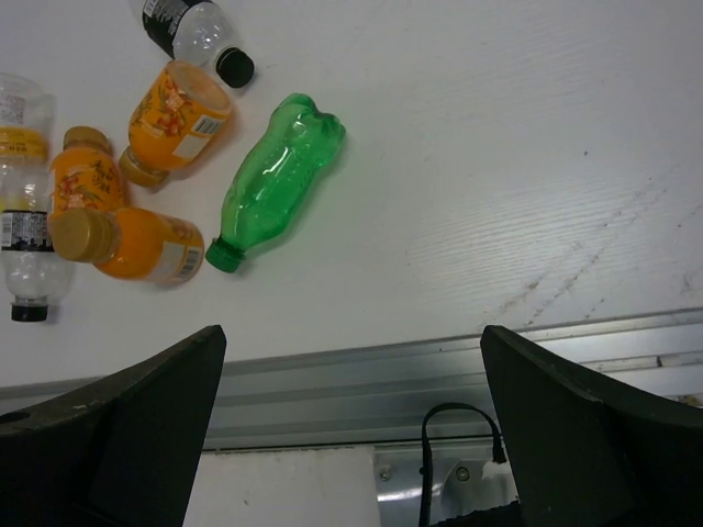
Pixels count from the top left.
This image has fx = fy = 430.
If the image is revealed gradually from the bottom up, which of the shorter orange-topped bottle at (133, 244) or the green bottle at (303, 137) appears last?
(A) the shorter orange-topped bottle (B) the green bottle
B
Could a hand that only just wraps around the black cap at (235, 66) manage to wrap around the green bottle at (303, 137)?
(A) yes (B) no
B
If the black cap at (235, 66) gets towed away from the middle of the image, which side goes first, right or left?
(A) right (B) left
B
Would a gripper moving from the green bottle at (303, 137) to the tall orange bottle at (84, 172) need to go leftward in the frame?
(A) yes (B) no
A
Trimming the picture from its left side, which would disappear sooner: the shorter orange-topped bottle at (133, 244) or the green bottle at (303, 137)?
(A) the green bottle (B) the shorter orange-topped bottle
B
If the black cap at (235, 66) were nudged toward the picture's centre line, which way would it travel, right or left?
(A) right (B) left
A
